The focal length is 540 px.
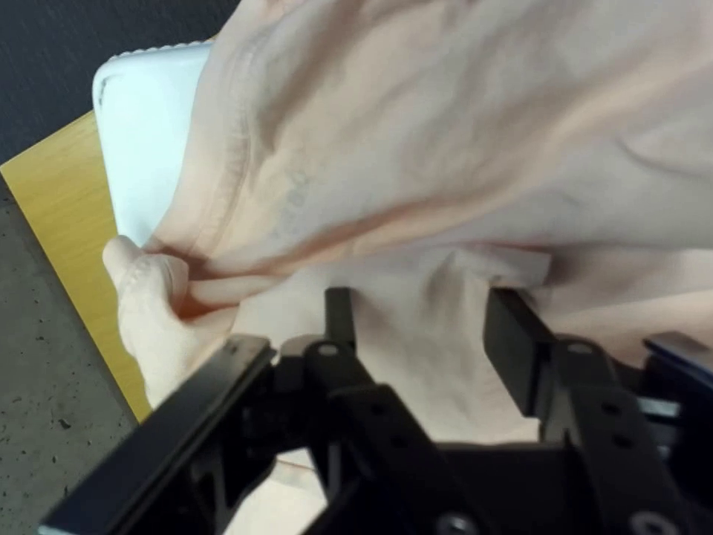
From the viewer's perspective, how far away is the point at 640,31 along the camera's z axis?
0.146m

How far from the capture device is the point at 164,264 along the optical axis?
0.180 metres

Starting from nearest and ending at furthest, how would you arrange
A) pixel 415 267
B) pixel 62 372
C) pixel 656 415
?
pixel 656 415 → pixel 415 267 → pixel 62 372

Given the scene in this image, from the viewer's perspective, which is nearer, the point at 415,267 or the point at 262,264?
the point at 415,267

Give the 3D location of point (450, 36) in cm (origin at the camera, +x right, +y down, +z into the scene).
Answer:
(2.7, -6.6, 15.8)

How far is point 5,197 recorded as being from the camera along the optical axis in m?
0.445

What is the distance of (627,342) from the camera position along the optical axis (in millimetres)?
162

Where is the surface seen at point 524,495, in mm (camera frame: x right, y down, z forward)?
(26, 36, 87)

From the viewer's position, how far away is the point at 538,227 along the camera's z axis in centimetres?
15.9

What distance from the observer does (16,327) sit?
41.8 cm

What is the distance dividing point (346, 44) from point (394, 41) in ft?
0.048

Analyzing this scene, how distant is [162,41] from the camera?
1.159 m

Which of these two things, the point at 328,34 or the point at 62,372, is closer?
the point at 328,34

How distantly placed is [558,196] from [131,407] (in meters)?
0.439

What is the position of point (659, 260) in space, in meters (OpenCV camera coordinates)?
(0.085, -0.002, 0.157)

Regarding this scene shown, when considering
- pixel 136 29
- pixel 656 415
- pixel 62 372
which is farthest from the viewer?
pixel 136 29

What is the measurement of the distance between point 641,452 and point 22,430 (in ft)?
1.434

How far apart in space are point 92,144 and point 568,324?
0.373 metres

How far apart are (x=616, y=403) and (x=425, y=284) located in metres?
0.067

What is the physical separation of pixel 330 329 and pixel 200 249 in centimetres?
8.7

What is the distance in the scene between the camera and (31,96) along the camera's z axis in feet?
4.298

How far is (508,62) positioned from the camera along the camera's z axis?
156mm
